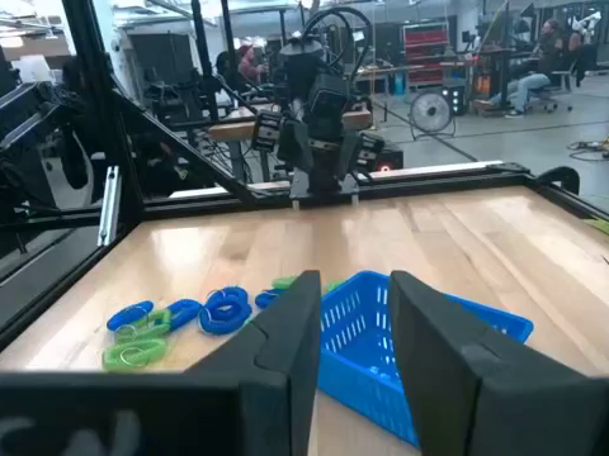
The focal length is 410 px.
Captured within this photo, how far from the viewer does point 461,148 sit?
12.564 ft

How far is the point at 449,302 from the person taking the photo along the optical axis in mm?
83

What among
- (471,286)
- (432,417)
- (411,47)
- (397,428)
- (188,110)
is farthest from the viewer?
(411,47)

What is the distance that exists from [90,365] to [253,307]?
161 mm

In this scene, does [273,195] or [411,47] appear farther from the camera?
[411,47]

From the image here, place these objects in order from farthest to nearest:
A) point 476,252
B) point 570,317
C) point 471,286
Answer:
point 476,252 → point 471,286 → point 570,317

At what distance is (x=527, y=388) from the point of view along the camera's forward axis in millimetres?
51

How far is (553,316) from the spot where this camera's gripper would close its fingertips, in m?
0.34

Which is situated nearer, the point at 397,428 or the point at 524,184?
the point at 397,428

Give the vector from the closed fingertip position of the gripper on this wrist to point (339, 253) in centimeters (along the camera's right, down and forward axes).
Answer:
(3.2, 1.6, 43.4)

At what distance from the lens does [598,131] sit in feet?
12.01

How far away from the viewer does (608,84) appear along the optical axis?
14.261 ft

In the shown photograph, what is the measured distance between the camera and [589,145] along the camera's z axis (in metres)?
3.41

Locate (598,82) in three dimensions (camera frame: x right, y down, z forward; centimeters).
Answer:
(326.2, -161.2, 439.9)

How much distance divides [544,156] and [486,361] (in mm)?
3886

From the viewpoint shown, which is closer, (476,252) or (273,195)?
(476,252)

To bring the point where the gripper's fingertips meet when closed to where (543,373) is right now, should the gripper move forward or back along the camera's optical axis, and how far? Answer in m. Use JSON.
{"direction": "back", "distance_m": 0.052}

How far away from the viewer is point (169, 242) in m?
0.65

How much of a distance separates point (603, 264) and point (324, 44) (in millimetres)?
457

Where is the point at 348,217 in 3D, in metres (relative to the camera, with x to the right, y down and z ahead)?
(0.072, -0.018, 0.666)

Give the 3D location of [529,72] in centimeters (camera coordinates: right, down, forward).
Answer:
(250.0, -172.4, 443.0)

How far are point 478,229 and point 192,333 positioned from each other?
1.305ft

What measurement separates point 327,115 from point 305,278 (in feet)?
1.61

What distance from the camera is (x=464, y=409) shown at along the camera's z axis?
63mm

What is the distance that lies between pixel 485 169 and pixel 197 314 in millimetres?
598

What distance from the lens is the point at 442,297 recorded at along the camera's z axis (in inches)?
3.41

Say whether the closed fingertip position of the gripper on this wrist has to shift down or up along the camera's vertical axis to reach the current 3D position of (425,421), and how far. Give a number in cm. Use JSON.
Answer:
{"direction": "down", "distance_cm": 2.0}
